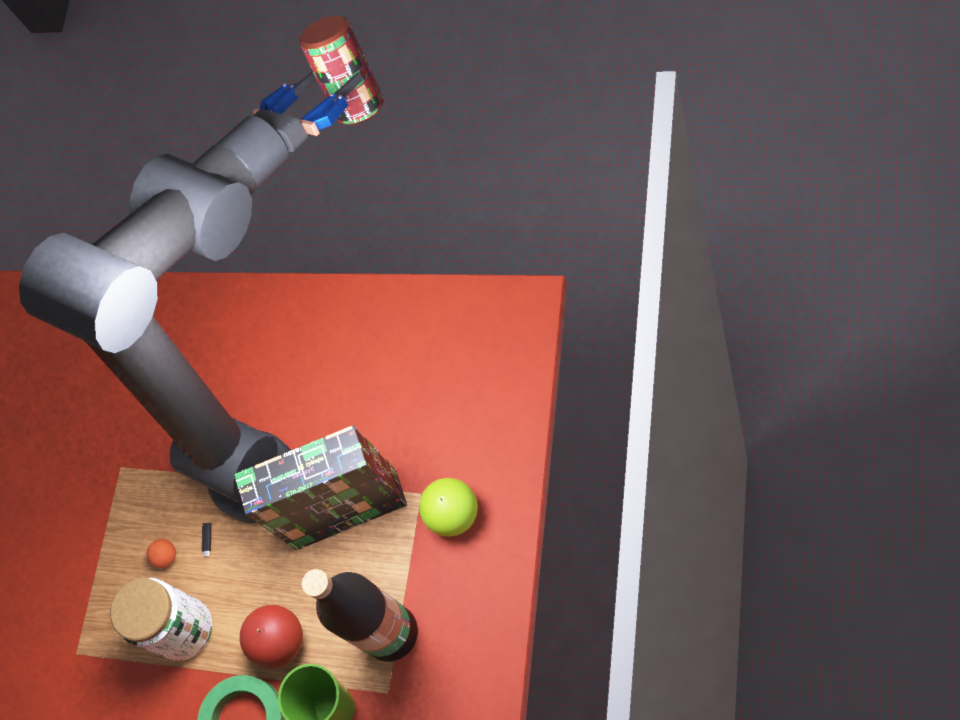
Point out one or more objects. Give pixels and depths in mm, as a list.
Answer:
- plug [206,538]: 1985 mm
- box [321,488]: 1791 mm

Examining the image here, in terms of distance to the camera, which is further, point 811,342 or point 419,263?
point 419,263

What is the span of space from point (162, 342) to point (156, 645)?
447mm

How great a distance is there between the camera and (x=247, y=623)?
73.25 inches

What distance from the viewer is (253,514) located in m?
1.79

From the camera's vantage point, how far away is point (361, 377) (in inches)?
79.88

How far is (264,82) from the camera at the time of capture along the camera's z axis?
3339 millimetres

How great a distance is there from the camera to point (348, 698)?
71.79 inches

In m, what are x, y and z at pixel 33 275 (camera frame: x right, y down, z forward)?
(-0.459, -0.087, 1.484)

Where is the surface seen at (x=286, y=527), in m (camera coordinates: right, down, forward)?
(-0.250, 0.217, 1.868)

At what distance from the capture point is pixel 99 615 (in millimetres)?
1987

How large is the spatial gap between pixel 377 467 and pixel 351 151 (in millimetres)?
1514

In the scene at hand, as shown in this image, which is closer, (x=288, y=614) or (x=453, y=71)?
(x=288, y=614)

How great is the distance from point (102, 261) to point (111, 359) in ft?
0.46

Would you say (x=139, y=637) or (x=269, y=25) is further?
(x=269, y=25)

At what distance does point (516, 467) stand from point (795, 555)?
0.95 metres

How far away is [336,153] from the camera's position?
3224mm

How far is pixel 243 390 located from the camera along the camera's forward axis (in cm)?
206.3
